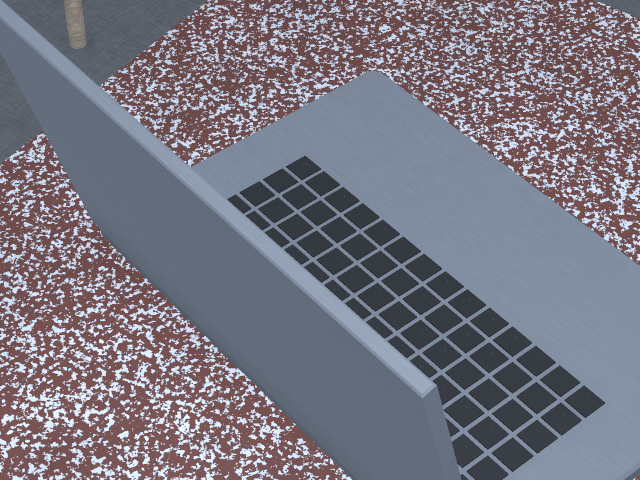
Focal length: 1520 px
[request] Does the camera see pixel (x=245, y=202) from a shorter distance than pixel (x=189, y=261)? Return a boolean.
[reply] false
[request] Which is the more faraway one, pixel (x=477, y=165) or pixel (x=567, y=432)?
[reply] pixel (x=477, y=165)
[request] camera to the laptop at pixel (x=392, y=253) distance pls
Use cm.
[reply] 93.0 cm
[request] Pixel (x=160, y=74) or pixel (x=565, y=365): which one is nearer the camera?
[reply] pixel (x=565, y=365)
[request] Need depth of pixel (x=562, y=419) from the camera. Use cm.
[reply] 84.3 cm
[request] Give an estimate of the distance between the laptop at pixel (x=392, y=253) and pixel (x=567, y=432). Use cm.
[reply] 16.3 cm
